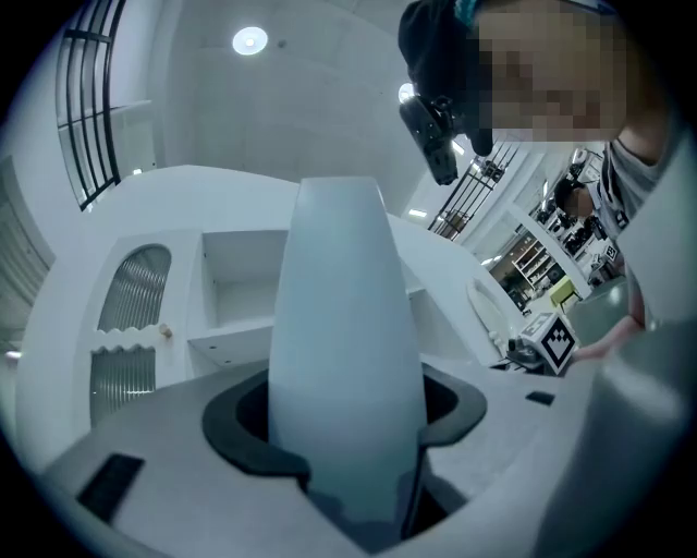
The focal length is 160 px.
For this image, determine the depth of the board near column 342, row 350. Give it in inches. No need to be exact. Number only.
3
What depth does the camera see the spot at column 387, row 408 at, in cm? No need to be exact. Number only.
6
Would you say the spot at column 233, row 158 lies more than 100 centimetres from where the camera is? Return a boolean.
true
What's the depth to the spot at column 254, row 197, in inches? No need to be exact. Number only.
41
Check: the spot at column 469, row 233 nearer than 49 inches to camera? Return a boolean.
false
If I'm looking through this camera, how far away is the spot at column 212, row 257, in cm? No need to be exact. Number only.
44
